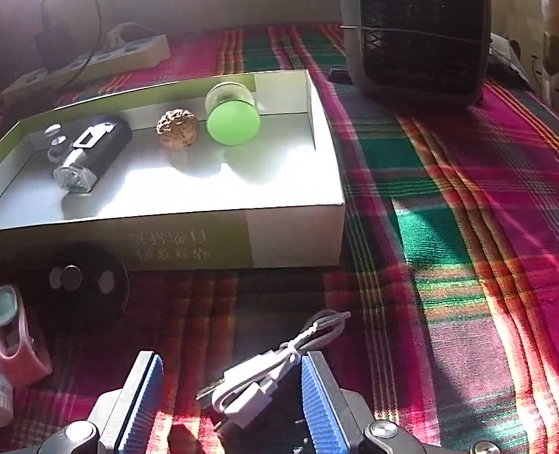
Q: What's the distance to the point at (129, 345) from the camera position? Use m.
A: around 0.130 m
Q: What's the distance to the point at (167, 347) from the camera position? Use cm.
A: around 13.0 cm
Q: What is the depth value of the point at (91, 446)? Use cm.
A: around 6.3 cm
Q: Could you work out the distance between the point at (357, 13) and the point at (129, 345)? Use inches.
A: around 10.0 in
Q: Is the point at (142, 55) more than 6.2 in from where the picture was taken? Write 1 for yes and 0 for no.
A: 1
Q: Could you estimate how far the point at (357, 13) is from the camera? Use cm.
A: around 22.6 cm
